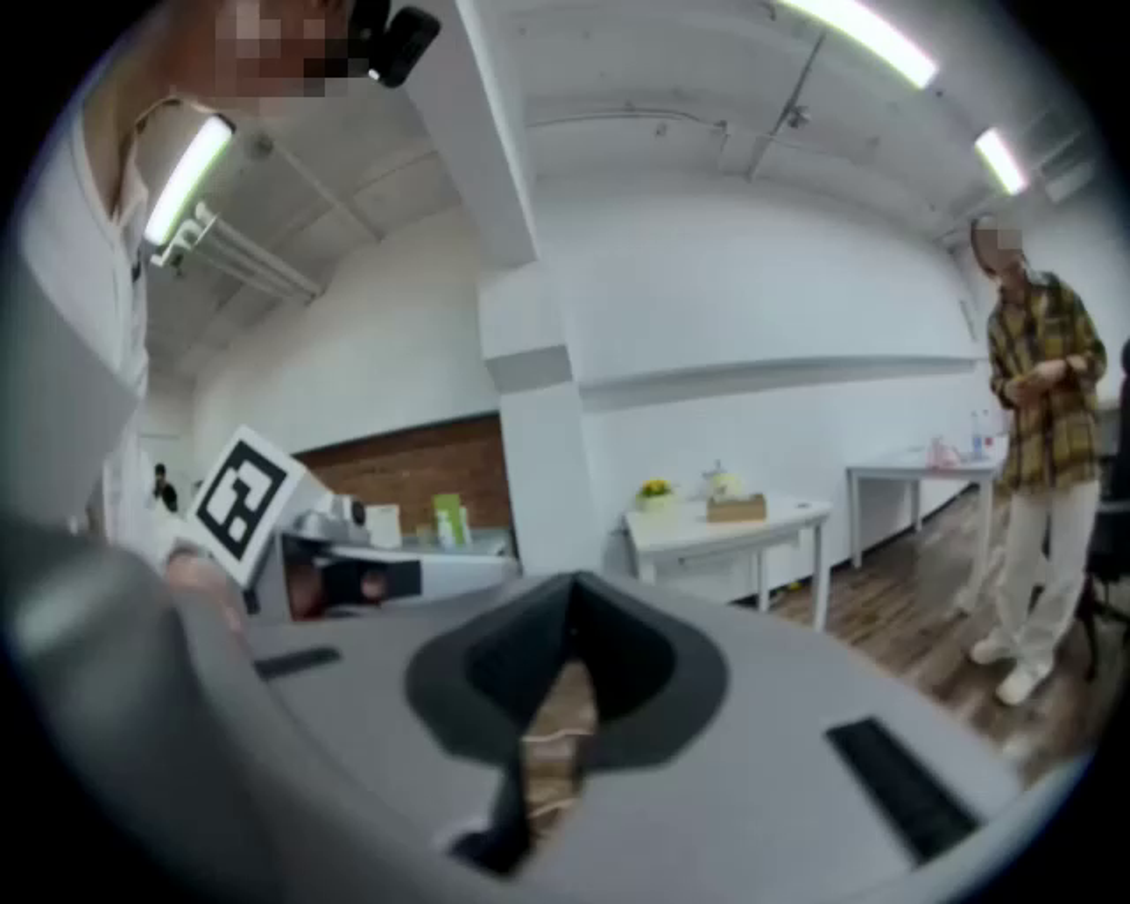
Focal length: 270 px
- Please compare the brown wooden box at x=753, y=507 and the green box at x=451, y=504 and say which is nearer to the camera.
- the brown wooden box
